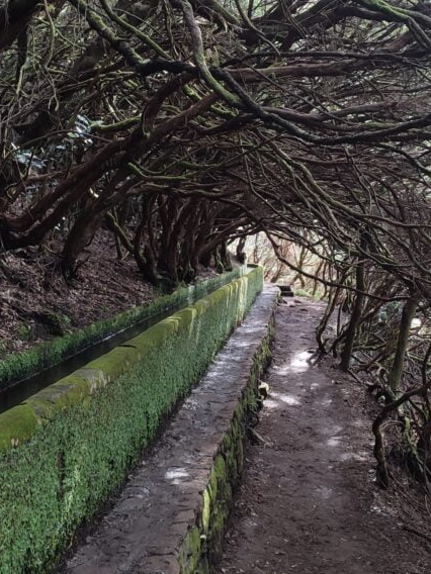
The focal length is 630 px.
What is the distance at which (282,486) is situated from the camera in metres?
7.90

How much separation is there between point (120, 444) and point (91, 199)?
538cm

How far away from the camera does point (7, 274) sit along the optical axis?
8437mm

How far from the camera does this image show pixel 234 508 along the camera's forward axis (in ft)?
23.0

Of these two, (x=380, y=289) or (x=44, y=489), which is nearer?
(x=44, y=489)

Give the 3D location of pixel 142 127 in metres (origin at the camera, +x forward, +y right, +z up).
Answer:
(6.87, -0.80, 1.75)

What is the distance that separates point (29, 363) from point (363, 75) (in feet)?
15.3

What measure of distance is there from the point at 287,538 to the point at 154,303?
18.6ft

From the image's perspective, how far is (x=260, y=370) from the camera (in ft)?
41.3

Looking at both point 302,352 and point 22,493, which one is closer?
point 22,493

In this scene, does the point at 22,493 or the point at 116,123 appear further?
the point at 116,123

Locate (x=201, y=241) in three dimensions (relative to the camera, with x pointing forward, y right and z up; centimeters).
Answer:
(1753, -37, 129)

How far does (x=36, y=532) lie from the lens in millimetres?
3644

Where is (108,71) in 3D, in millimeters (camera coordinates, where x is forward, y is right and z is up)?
(8167, -1398, 2837)

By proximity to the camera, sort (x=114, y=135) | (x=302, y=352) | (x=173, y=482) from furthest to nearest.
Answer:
(x=302, y=352)
(x=114, y=135)
(x=173, y=482)

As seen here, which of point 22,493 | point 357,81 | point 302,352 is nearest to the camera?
point 22,493

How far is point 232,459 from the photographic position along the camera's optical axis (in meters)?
7.12

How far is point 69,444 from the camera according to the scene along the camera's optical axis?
410 cm

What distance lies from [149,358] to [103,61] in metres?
4.88

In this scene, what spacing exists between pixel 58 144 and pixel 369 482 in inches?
257

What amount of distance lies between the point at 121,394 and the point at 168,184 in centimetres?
458

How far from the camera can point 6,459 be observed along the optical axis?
10.8ft

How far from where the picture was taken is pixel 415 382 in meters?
12.2
